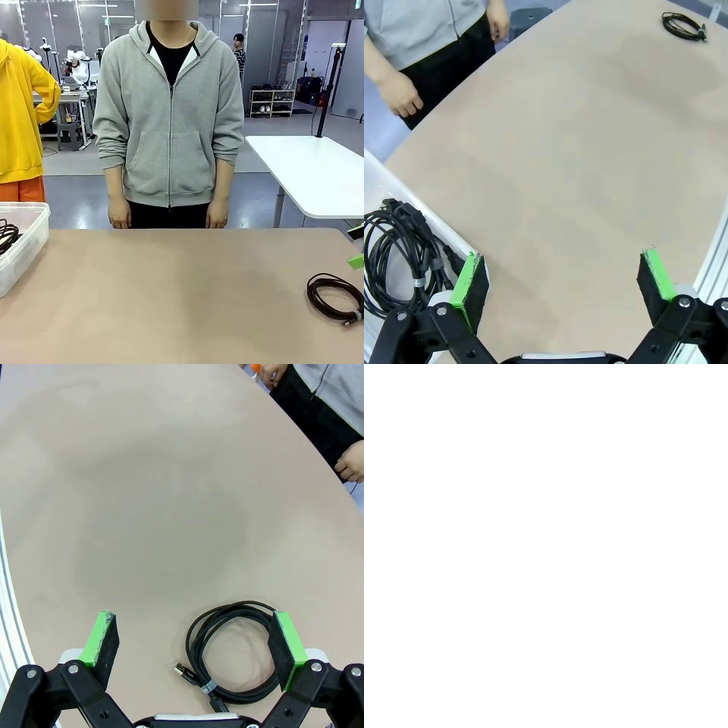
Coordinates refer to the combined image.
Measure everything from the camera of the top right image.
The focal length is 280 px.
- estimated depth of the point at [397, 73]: 52.4 cm
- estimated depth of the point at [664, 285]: 10.0 cm
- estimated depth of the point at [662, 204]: 43.0 cm
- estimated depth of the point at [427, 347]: 8.8 cm
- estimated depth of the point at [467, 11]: 62.8 cm
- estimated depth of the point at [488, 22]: 72.7 cm
